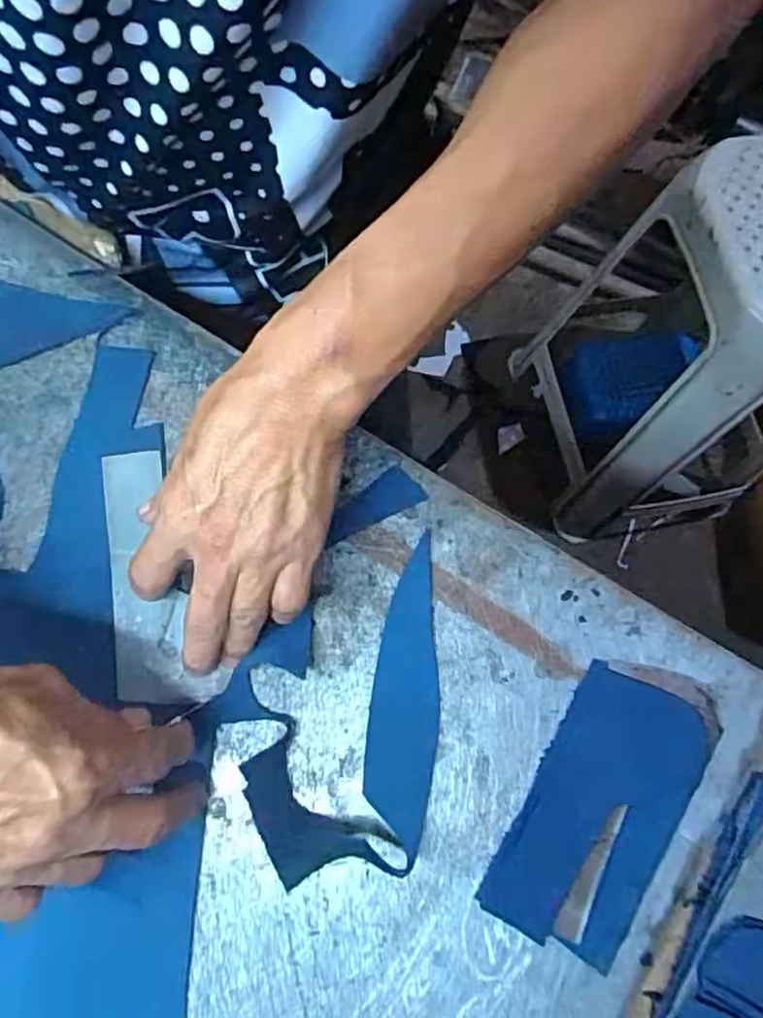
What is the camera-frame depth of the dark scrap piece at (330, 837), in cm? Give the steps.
Edge pixels: (286, 733), (400, 876)
True size across the line of sight ≈ 9.1 cm
Size in pixels = √((400 − 286)² + (876 − 733)²) = 183 px
Focal length ≈ 660 px
Distance from the camera = focal length × true size / size in pixels = 660 × 9.1 / 183 = 32.8 cm
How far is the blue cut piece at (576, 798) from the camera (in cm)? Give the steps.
Edge pixels: (661, 688), (536, 942)
True size across the line of sight ≈ 14.6 cm
Size in pixels = √((661 − 536)² + (942 − 688)²) = 283 px
Distance from the camera = focal length × true size / size in pixels = 660 × 14.6 / 283 = 34.0 cm
